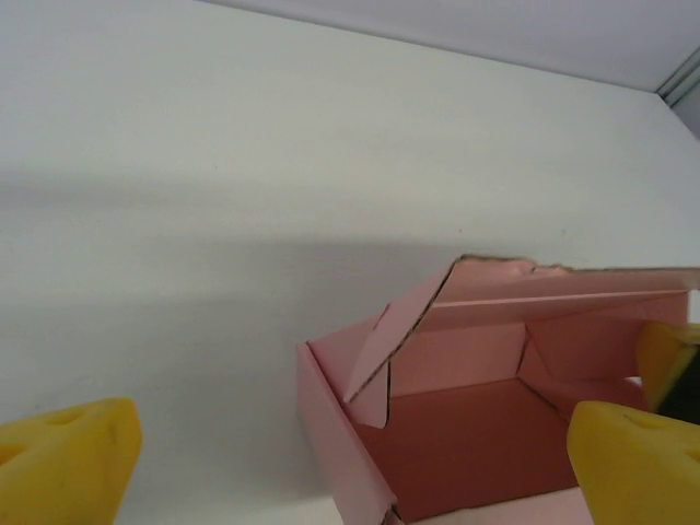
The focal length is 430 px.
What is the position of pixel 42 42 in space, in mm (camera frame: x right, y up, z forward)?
(-227, 164, 316)

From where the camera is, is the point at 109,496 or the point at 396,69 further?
the point at 396,69

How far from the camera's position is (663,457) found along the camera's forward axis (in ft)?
0.216

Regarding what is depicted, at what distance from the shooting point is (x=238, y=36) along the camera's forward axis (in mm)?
395

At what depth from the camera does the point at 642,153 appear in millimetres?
506

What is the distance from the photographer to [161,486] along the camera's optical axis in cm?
18.6

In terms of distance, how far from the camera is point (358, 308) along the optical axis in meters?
0.268

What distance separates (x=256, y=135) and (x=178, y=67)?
0.092 metres

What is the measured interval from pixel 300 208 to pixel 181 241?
84 mm

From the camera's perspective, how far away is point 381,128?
14.98 inches

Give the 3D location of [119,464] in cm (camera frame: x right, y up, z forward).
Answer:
(-4.6, -4.1, 8.7)

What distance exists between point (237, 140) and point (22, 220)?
0.146 m

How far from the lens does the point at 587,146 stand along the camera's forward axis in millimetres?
477

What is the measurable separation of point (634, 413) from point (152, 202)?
0.866 ft

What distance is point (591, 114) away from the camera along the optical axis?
0.524 m

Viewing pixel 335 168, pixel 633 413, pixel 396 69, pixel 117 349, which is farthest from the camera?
pixel 396 69

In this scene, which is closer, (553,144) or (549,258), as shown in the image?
(549,258)

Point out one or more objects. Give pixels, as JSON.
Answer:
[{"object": "paper box", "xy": [481, 439]}]
